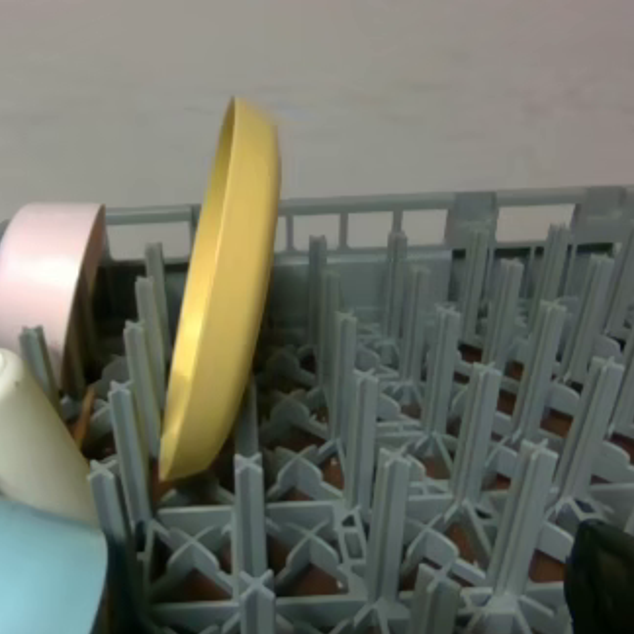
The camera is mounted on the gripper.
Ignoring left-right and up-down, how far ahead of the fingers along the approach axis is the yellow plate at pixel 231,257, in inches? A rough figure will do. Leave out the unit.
6
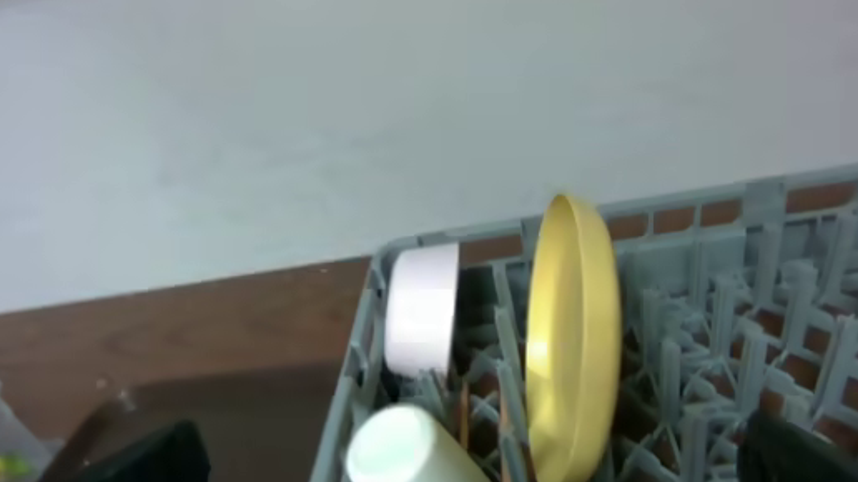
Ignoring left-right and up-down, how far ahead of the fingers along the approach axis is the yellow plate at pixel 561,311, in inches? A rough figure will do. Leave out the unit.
11
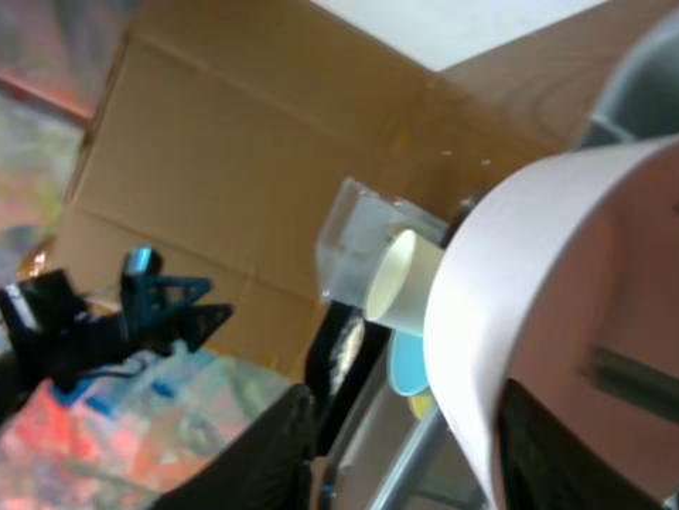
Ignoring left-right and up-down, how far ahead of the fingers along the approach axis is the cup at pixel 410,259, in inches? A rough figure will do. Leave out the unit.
8
